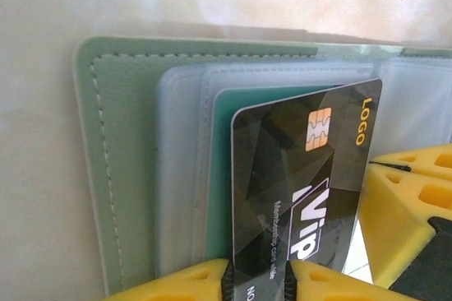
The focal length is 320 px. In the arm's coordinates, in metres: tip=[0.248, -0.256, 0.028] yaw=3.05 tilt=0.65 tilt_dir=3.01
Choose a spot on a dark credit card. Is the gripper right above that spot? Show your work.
Dark credit card: pixel (296, 195)
Where the gripper would land: (258, 273)
Offset right in the image ≈ 0.013 m
Offset up in the image ≈ 0.022 m
Image right, in the arm's axes = (cos(yaw), sin(yaw)) = (cos(3.05), sin(3.05)) = (-0.996, 0.091)
Image up, in the arm's axes = (-sin(yaw), cos(yaw)) = (-0.091, -0.996)
Move = offset right × image right + offset up × image up = 0.013 × (-0.996, 0.091) + 0.022 × (-0.091, -0.996) = (-0.015, -0.021) m
Target = tip + move = (0.248, -0.256) + (-0.015, -0.021) = (0.233, -0.277) m
Distance to move = √((-0.015)² + (-0.021)²) = 0.026 m
Lined up (within 0.02 m)? 0.026 ≥ 0.02, so no
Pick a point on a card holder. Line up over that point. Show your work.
Card holder: pixel (124, 163)
Where the gripper would land: (258, 273)
Offset right in the image ≈ -0.028 m
Offset up in the image ≈ 0.041 m
Image right, in the arm's axes = (cos(yaw), sin(yaw)) = (cos(3.05), sin(3.05)) = (-0.996, 0.091)
Image up, in the arm's axes = (-sin(yaw), cos(yaw)) = (-0.091, -0.996)
Move = offset right × image right + offset up × image up = -0.028 × (-0.996, 0.091) + 0.041 × (-0.091, -0.996) = (0.024, -0.043) m
Target = tip + move = (0.248, -0.256) + (0.024, -0.043) = (0.272, -0.299) m
Distance to move = √(0.024² + (-0.043)²) = 0.049 m
Lined up to begin with (within 0.02 m)? 0.049 ≥ 0.02, so no
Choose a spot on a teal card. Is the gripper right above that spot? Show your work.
Teal card: pixel (220, 179)
Where the gripper would land: (258, 273)
Offset right in the image ≈ -0.009 m
Offset up in the image ≈ 0.032 m
Image right, in the arm's axes = (cos(yaw), sin(yaw)) = (cos(3.05), sin(3.05)) = (-0.996, 0.091)
Image up, in the arm's axes = (-sin(yaw), cos(yaw)) = (-0.091, -0.996)
Move = offset right × image right + offset up × image up = -0.009 × (-0.996, 0.091) + 0.032 × (-0.091, -0.996) = (0.006, -0.033) m
Target = tip + move = (0.248, -0.256) + (0.006, -0.033) = (0.254, -0.289) m
Distance to move = √(0.006² + (-0.033)²) = 0.034 m
Lined up (within 0.02 m)? 0.034 ≥ 0.02, so no
